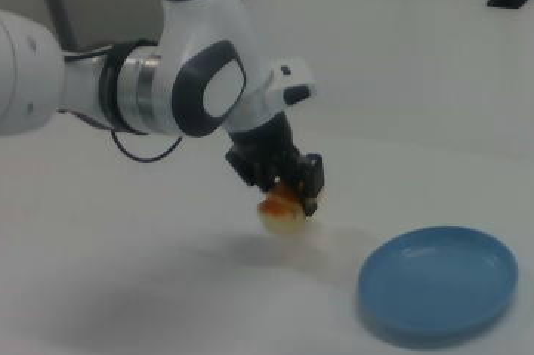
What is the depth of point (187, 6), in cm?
94.9
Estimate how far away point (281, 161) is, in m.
1.129
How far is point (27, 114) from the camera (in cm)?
74.4
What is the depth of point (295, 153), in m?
1.128
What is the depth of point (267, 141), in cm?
108.8
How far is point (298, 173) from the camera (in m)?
1.158
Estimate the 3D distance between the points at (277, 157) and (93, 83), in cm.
25.3
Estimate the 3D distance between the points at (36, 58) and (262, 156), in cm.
39.5
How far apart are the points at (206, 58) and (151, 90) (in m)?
0.066
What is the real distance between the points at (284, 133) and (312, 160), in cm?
4.9
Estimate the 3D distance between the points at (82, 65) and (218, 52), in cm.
14.4
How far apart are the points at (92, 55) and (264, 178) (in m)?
0.289
